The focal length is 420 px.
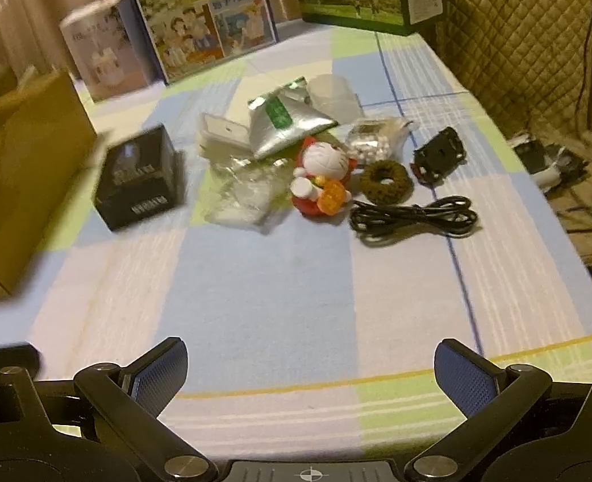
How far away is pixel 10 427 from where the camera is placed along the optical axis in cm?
5.8

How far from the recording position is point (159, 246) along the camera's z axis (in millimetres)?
383

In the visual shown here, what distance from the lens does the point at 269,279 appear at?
320mm

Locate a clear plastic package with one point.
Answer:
(244, 196)

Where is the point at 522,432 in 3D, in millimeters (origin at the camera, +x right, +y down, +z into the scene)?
(42, 36, 66)

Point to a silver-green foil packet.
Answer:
(283, 122)

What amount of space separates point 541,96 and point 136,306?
941mm

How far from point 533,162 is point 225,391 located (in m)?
0.715

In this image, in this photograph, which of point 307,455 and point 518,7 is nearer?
point 307,455

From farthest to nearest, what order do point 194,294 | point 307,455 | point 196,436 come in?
point 194,294, point 196,436, point 307,455

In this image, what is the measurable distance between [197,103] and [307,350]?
469mm

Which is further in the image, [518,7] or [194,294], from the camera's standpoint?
[518,7]

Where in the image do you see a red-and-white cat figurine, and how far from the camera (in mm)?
(320,178), 345 mm

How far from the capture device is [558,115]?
846 millimetres

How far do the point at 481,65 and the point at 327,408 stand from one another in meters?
0.827

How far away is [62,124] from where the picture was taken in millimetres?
522

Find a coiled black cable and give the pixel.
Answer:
[414,217]

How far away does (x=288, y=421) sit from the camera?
23.4cm

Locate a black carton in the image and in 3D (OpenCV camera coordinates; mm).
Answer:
(141, 178), at (-151, -60, 394)

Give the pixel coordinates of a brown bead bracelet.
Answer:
(384, 181)

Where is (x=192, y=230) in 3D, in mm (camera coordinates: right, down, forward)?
(-95, -9, 386)

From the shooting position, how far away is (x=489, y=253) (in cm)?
28.6

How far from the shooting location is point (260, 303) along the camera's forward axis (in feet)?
1.002
